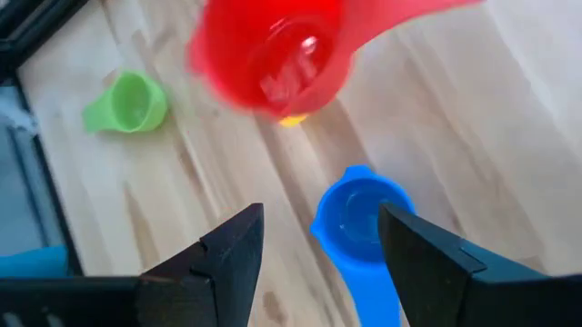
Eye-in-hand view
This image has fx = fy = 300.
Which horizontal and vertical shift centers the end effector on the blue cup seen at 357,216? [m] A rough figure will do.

0.04m right, 0.08m down

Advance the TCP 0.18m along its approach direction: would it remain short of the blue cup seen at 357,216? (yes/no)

No

